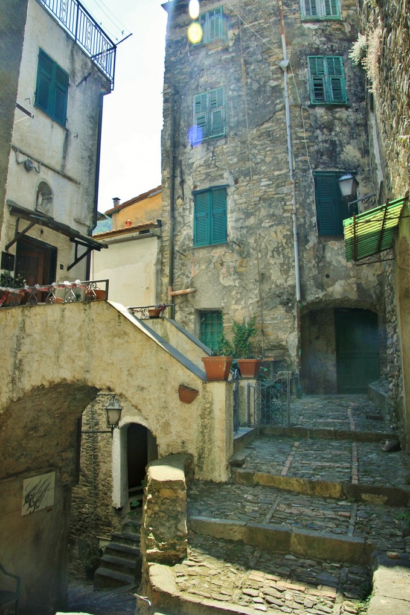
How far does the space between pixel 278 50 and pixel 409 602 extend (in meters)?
15.1

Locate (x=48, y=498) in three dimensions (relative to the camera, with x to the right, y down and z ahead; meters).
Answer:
(-3.28, 4.01, 8.37)

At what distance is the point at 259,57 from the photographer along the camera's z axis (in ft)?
44.7

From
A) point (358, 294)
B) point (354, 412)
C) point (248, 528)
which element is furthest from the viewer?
point (358, 294)

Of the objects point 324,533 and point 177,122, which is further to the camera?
point 177,122

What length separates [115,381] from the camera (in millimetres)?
6254

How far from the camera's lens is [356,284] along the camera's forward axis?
1188 cm

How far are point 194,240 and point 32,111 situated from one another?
240 inches

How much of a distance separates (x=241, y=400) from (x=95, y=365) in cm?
330

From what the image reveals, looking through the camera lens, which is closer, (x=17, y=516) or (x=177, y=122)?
(x=17, y=516)

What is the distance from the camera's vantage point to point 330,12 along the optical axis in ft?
43.4

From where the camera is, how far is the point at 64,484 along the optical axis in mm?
8671

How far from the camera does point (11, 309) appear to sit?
23.9 feet

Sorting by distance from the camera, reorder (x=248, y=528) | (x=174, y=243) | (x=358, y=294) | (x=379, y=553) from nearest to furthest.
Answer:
(x=379, y=553)
(x=248, y=528)
(x=358, y=294)
(x=174, y=243)

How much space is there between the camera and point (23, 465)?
7.76m

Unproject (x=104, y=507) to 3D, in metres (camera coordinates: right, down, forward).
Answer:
(-2.56, 5.08, 10.12)

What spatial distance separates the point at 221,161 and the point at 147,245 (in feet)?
13.1

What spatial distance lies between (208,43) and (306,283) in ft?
31.8

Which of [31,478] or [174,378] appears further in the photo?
[31,478]

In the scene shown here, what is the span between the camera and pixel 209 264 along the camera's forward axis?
1348cm

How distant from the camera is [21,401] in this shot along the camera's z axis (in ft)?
23.2

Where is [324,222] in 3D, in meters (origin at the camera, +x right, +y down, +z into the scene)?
(3.71, -2.64, 12.37)

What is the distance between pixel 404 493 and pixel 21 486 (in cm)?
679
